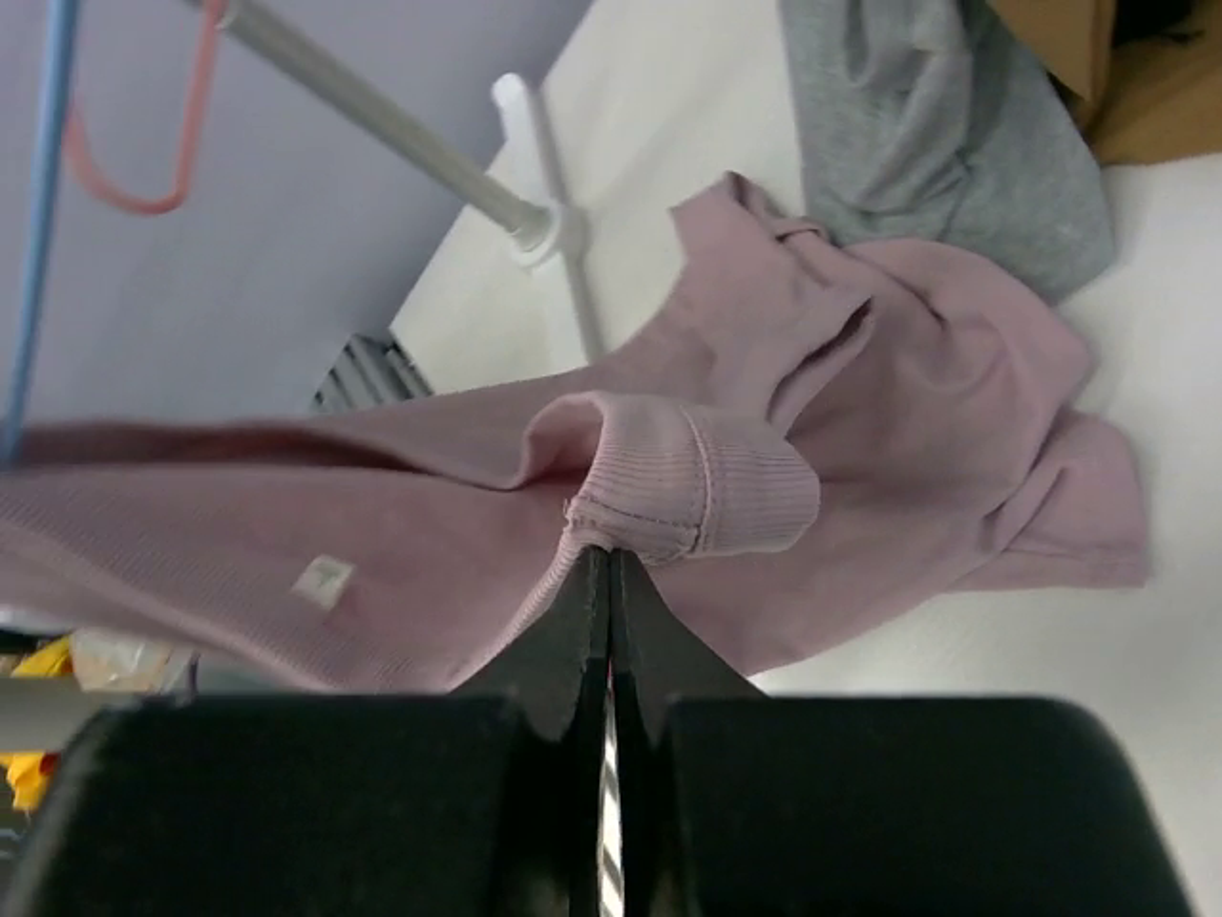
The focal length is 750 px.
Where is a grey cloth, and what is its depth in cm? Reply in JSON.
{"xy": [936, 128], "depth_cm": 30.7}
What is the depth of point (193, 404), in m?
0.703
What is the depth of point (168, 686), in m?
0.807
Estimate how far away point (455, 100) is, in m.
0.666
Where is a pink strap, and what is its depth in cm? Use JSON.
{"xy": [100, 186], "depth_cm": 56.2}
